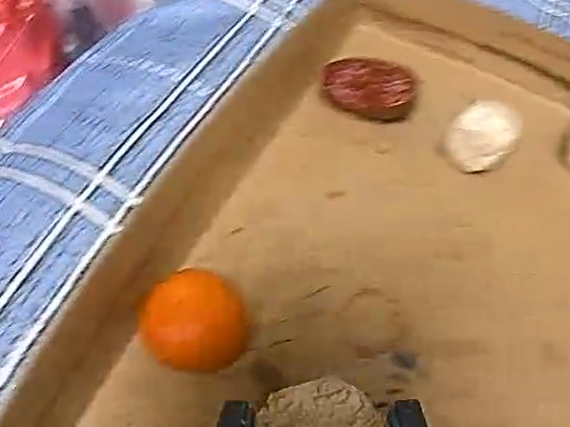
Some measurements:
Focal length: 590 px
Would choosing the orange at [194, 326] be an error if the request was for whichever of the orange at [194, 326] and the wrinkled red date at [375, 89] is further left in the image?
no
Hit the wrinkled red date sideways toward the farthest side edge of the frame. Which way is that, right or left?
left
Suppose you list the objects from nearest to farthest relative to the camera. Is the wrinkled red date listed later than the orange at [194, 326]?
yes
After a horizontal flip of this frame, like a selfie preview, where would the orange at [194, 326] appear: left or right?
right
